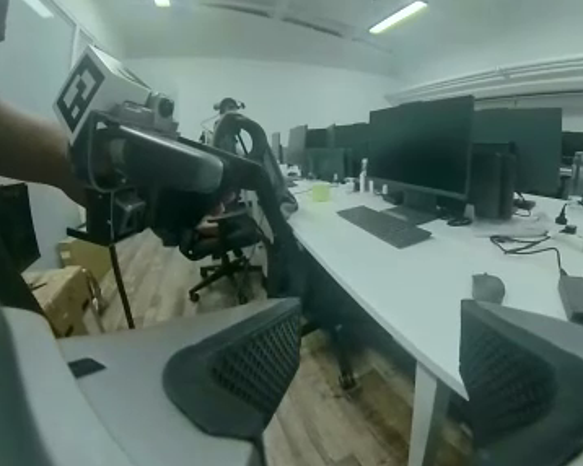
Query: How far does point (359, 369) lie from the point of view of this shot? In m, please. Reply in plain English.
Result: I'd estimate 1.14 m.
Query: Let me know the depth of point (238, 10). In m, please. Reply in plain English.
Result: Around 3.42 m.
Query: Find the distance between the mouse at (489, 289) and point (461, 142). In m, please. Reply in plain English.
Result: They're about 0.45 m apart.
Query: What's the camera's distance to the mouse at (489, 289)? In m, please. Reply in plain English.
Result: It's 0.36 m away.
